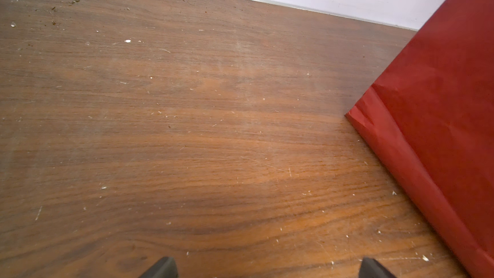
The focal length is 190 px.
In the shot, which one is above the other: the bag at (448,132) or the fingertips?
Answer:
the bag at (448,132)
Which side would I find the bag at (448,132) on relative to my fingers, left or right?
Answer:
right
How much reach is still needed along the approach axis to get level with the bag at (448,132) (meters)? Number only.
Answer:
0.086
